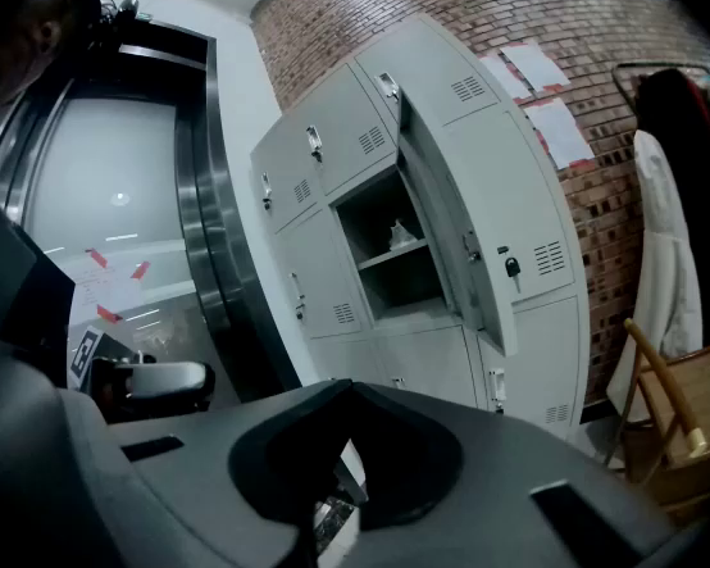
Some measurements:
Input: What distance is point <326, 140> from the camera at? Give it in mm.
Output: roughly 540mm
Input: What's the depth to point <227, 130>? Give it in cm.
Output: roughly 70.9cm
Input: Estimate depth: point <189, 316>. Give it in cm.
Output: roughly 63.2cm
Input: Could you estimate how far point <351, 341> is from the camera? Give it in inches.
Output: roughly 25.5in
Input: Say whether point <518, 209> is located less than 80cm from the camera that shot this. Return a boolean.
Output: true
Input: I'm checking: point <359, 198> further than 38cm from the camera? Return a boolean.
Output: true
